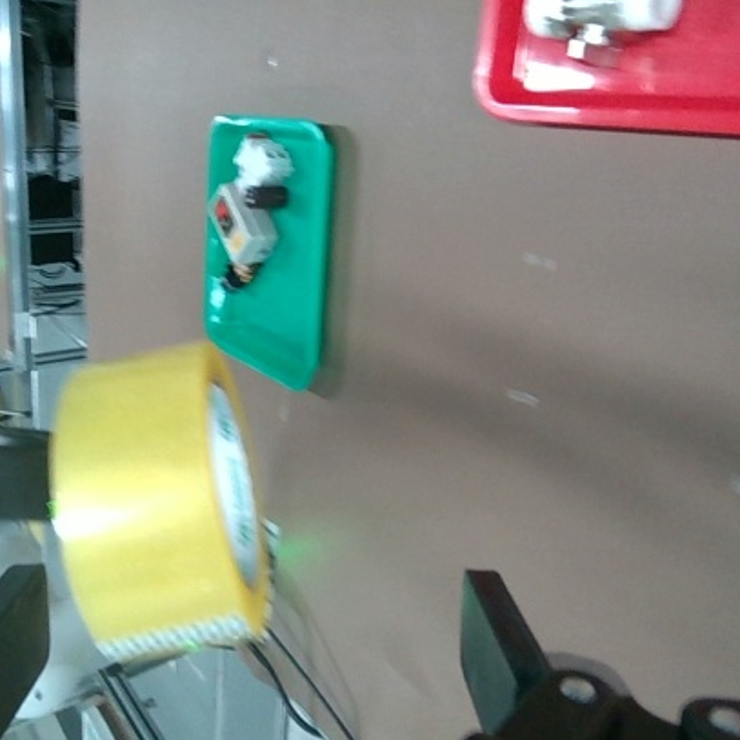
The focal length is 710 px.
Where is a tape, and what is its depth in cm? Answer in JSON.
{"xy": [155, 506], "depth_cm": 25.1}
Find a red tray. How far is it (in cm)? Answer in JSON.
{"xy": [737, 70], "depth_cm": 47.1}
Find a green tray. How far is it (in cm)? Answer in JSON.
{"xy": [264, 324], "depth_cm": 98.8}
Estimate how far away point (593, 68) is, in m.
0.551
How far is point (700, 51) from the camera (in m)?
0.489
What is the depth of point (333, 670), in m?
0.965
